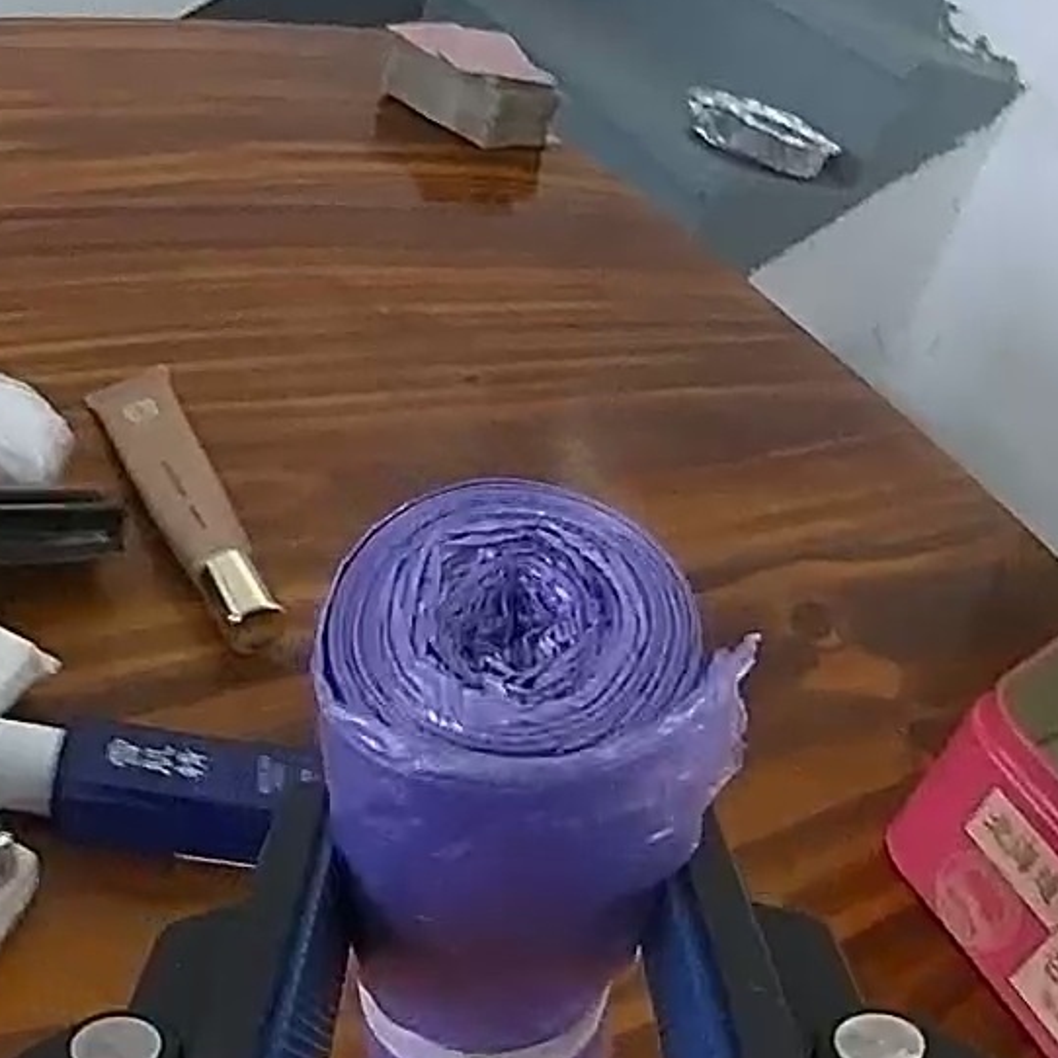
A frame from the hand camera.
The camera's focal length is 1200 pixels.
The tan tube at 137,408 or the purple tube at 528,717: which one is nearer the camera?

purple tube

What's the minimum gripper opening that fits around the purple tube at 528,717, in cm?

3.0

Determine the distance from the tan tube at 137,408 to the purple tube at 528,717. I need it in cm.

31.4

